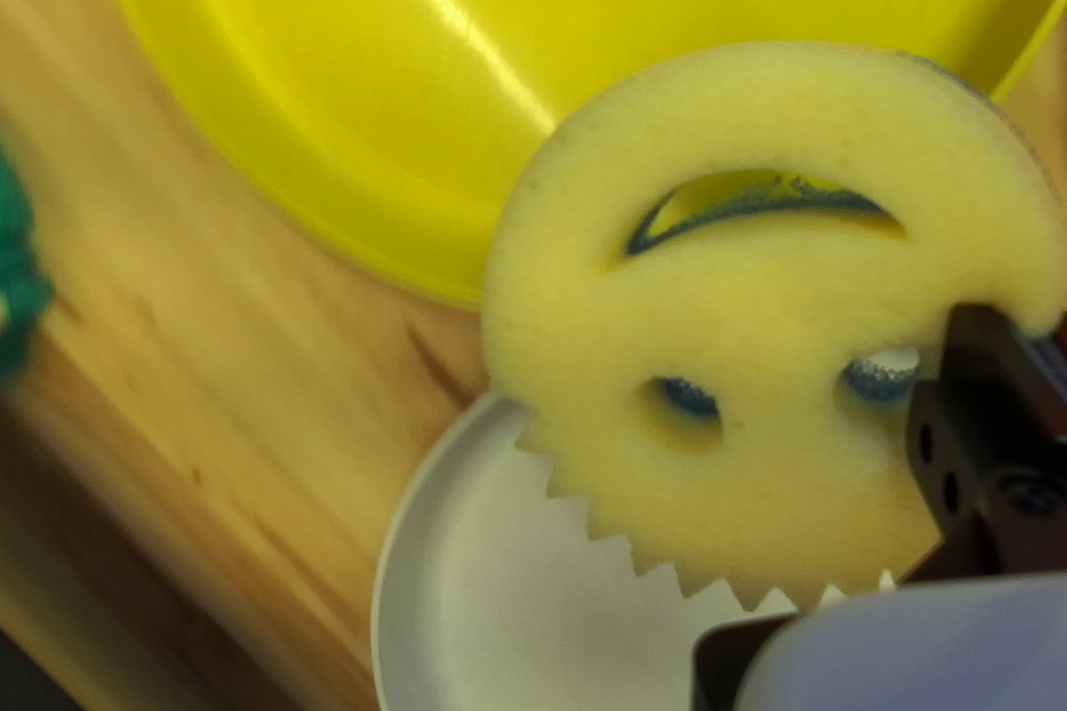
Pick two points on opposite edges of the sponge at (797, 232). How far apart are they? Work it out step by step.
Real size ≈ 9.7 cm
Edge pixels: (628, 540), (896, 52)
Apparent size = √((896 - 628)² + (540 - 52)²) = 557 px
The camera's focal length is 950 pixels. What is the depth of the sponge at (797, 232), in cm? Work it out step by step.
Distance from the camera = focal length × real size / apparent size = 950 × 9.7 / 557 = 16.5 cm
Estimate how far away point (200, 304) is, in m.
0.30
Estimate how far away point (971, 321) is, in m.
0.14
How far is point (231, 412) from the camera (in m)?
0.32
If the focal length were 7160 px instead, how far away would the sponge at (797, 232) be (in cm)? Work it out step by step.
Distance from the camera = focal length × real size / apparent size = 7160 × 9.7 / 557 = 124.7 cm
